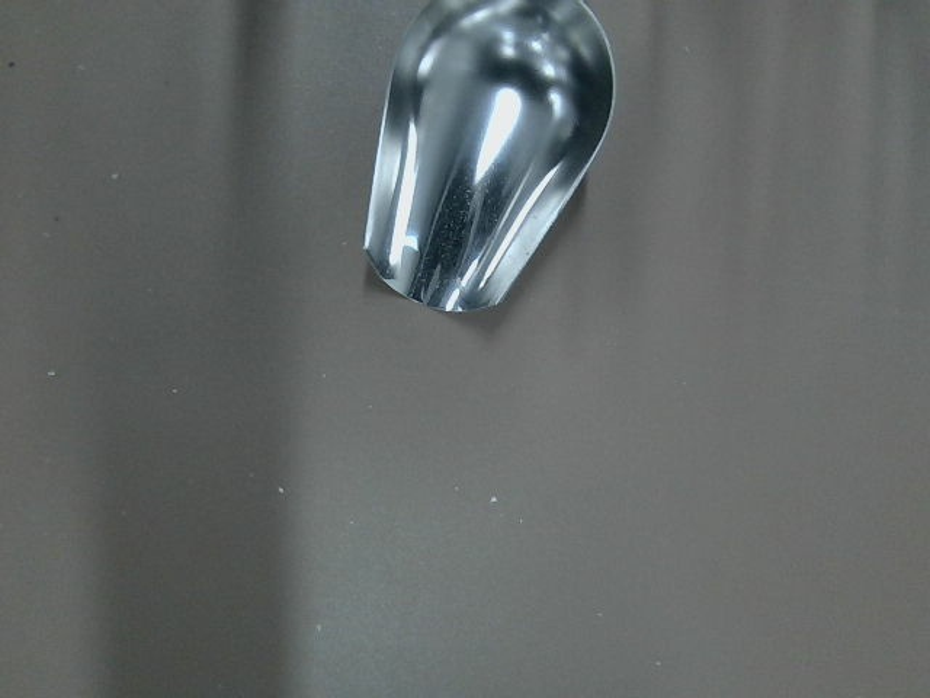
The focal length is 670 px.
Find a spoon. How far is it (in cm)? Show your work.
Pixel: (499, 109)
Edges: (380, 133), (587, 168)
Apparent size = sqrt((587 - 380)**2 + (168 - 133)**2) = 210 px
Physical size ~ 9.3 cm
Depth = focal length * physical size / apparent size = 670 * 9.3 / 210 = 29.7 cm
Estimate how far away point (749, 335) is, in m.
0.339
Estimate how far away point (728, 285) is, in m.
0.338
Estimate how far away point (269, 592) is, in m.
0.318
